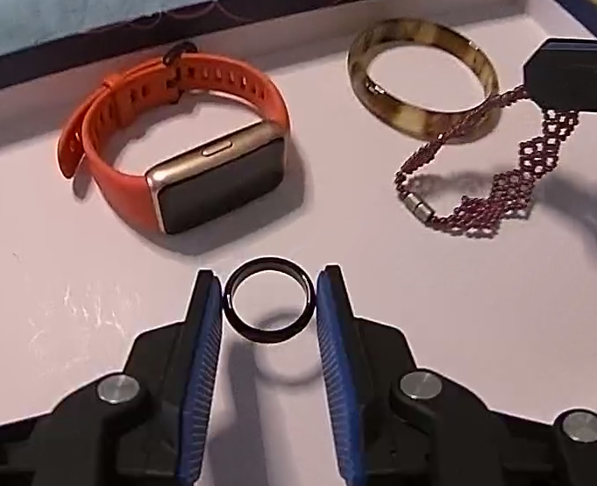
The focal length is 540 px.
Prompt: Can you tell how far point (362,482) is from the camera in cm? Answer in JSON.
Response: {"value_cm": 7.4}

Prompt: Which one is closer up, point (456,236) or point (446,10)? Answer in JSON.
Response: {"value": "point (456,236)"}

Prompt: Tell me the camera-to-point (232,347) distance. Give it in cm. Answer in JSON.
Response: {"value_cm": 14.3}

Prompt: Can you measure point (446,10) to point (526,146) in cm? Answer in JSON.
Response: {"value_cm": 9.2}

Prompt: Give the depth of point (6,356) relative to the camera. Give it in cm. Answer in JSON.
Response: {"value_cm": 13.2}

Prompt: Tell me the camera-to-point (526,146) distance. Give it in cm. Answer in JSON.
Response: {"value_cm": 16.9}

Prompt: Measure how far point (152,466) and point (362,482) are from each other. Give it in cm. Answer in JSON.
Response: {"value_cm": 3.0}

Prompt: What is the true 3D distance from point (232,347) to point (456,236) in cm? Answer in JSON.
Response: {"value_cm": 7.8}

